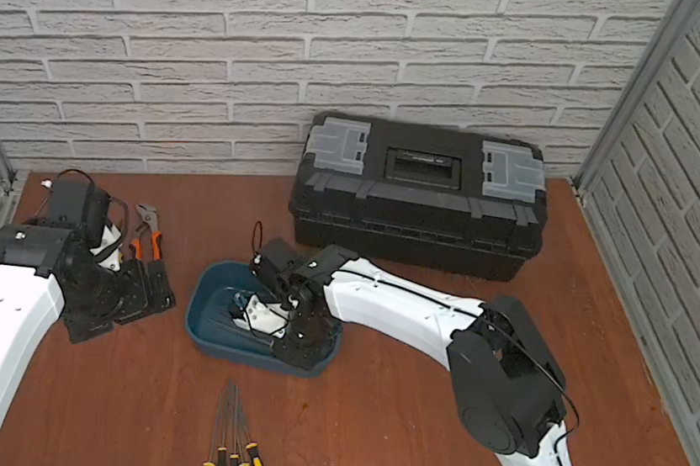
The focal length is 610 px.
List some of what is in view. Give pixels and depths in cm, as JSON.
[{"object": "file seven yellow black handle", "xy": [294, 352], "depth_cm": 86.0}, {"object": "file two yellow black handle", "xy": [220, 454], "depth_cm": 87.2}, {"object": "file three yellow black handle", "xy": [233, 463], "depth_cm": 86.7}, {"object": "black plastic toolbox", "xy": [404, 194], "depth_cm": 97.4}]
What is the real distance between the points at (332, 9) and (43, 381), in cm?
75.4
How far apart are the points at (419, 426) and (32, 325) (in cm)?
62.0
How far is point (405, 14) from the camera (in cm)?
100.0
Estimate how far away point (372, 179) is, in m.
0.986
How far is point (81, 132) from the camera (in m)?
1.189
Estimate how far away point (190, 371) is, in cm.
96.1
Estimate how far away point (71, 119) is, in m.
1.167
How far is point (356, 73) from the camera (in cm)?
109.2
